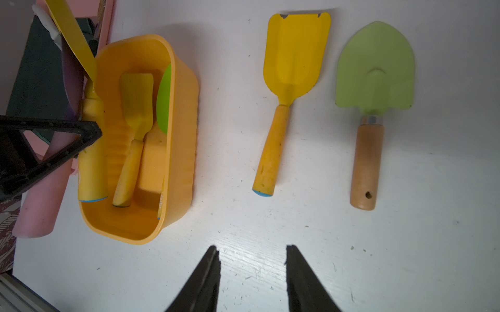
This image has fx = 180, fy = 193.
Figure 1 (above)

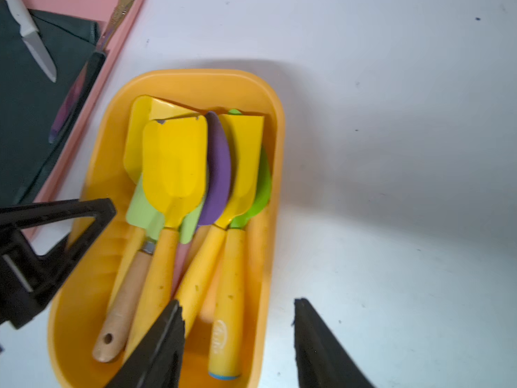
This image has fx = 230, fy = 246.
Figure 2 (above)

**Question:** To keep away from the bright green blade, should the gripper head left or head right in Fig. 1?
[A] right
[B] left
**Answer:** A

